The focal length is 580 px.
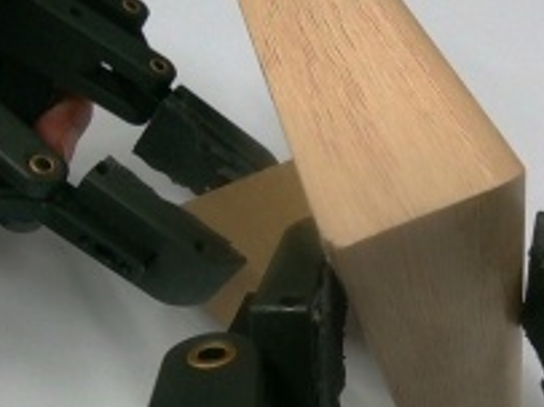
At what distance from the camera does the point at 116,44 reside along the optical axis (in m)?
0.167

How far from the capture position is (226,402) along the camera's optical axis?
6.2 cm

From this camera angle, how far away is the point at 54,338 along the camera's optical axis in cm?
20.3

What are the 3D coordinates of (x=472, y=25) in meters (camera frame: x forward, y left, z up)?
(0.340, -0.120, 0.107)

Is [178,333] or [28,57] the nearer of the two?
[28,57]

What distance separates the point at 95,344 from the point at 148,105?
0.081 metres

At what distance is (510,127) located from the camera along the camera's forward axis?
269 mm

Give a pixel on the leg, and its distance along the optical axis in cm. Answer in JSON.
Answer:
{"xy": [250, 218], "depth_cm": 15.9}

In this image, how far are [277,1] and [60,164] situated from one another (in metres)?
0.057

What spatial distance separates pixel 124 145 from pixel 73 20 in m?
0.110

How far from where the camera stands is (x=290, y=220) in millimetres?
155

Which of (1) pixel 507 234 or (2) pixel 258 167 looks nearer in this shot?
(1) pixel 507 234

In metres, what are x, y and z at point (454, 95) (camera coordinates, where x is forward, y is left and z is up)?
(0.082, -0.026, 0.016)

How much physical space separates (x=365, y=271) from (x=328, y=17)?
0.049 m

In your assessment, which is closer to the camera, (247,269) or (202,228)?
(202,228)

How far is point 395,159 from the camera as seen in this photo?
0.255 ft

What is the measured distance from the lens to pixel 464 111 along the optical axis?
0.260 feet

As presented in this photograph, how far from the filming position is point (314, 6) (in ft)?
0.350
